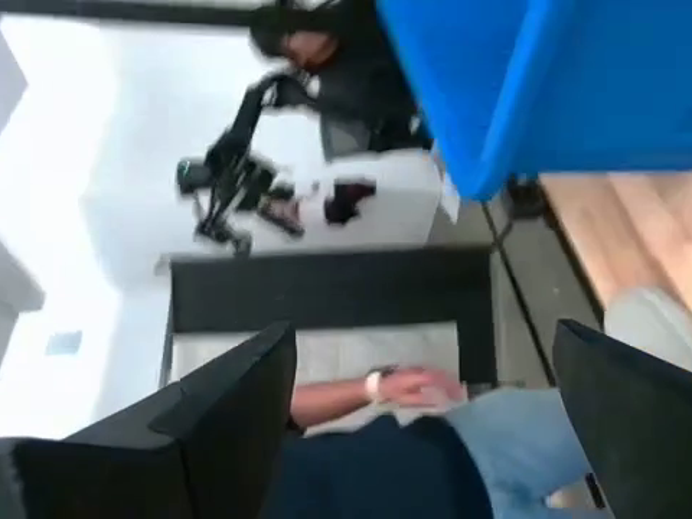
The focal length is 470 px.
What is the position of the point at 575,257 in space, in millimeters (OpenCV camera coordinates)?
(283, -3, 552)

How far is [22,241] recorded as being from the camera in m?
2.70

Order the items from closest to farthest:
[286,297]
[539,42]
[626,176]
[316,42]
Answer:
[539,42], [626,176], [316,42], [286,297]

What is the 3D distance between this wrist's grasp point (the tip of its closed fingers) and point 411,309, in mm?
2332

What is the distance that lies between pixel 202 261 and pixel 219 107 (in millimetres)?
833

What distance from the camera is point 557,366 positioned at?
10.1cm

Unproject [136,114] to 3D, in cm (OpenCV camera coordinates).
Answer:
(-107.8, -75.0, 250.0)

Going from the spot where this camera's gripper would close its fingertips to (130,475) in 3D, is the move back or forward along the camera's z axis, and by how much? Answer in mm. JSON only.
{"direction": "back", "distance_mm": 58}

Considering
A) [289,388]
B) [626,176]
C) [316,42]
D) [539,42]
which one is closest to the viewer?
[289,388]

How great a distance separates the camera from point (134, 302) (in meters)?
2.88

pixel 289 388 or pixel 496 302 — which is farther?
pixel 496 302

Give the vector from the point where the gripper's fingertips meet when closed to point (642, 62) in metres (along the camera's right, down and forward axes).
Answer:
(0.155, -0.135, 0.152)

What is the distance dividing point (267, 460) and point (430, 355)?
2.33 metres

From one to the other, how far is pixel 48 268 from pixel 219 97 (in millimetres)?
1410

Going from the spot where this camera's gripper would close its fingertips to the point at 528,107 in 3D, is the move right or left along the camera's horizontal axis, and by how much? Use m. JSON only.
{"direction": "right", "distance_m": 0.086}

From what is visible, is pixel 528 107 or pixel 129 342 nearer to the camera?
pixel 528 107

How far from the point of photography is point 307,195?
3.19m

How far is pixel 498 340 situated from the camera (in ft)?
7.74

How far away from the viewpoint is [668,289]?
39.5 centimetres

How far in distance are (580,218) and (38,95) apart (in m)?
2.73

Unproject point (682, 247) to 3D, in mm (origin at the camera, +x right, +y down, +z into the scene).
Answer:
(292, -11, 379)

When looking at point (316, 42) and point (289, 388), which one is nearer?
point (289, 388)

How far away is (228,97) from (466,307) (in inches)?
66.10

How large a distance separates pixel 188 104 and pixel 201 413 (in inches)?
106.26

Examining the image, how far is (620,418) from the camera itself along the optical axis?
76 millimetres

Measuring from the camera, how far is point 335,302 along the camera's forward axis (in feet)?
7.86

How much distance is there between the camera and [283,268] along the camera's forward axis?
7.960ft
